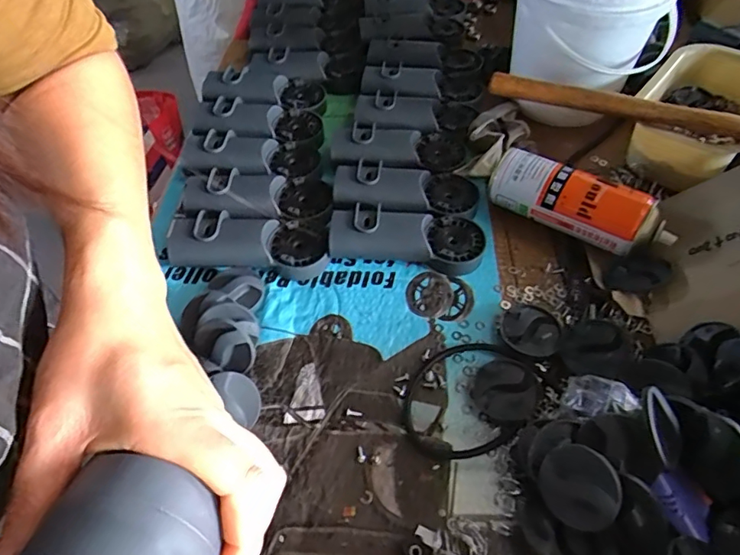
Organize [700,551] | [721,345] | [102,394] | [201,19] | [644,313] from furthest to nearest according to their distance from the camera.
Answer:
1. [201,19]
2. [644,313]
3. [721,345]
4. [700,551]
5. [102,394]

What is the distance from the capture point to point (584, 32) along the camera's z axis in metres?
0.575

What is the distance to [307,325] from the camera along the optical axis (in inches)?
20.06

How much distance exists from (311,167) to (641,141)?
383 millimetres

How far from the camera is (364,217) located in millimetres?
546

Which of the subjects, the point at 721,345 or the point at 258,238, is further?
the point at 258,238

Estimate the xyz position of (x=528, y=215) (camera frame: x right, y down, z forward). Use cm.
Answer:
(17.5, -6.8, 56.4)

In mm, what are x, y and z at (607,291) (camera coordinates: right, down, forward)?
(233, 14, 502)

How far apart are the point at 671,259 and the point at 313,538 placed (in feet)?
1.371

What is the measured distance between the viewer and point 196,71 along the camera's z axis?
4.246ft

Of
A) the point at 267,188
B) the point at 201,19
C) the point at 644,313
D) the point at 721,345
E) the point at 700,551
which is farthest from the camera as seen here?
the point at 201,19

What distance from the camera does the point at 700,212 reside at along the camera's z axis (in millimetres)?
514

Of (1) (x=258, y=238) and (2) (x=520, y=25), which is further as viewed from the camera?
(2) (x=520, y=25)

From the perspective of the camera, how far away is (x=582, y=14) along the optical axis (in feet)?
1.850

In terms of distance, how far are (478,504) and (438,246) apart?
25.1 centimetres

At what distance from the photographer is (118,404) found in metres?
0.199

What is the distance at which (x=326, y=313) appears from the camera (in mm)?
519

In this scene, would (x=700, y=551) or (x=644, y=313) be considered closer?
(x=700, y=551)

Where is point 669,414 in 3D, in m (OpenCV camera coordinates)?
(0.216, 0.099, 0.369)

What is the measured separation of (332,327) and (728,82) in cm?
60.5

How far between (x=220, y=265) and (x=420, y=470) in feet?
0.954

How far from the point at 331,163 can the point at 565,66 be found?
30.6 cm

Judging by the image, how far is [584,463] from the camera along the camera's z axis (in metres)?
0.363
